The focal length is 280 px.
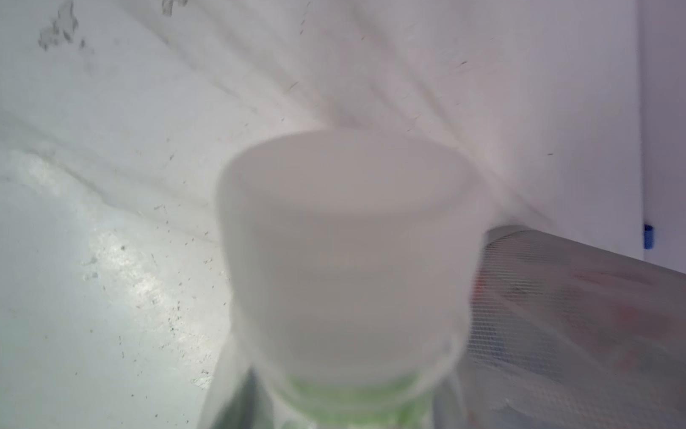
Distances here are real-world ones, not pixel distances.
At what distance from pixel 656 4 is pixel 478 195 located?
0.932ft

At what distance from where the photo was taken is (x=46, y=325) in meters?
0.192

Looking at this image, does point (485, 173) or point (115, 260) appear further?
point (485, 173)

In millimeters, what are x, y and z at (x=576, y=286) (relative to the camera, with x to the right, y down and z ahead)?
(168, 48, 206)

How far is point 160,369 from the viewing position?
225 mm

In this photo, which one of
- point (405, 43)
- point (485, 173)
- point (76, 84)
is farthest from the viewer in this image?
point (485, 173)

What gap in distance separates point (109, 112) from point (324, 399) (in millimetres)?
196

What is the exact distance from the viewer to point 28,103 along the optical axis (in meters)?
0.159

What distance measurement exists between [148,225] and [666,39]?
0.536 m

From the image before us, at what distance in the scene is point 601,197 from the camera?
1.154 feet

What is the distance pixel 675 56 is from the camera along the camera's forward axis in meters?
0.306

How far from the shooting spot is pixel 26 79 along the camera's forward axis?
15.7 centimetres

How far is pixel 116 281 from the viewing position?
19.8 cm

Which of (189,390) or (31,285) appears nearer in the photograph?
(31,285)

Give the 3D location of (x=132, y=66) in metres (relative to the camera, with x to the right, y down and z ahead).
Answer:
(-0.126, -0.083, 0.170)

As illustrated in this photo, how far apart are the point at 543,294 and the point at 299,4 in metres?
0.261

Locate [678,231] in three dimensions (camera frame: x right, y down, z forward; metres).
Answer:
(0.464, 0.021, 0.389)

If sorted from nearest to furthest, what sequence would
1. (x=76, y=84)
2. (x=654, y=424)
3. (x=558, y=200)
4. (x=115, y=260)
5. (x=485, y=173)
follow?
(x=654, y=424) → (x=76, y=84) → (x=115, y=260) → (x=485, y=173) → (x=558, y=200)

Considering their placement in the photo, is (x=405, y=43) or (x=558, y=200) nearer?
(x=405, y=43)

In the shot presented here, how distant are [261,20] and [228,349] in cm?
23.2

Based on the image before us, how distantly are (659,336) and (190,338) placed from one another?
0.302 meters

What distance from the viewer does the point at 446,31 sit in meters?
0.227

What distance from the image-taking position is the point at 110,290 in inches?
7.82
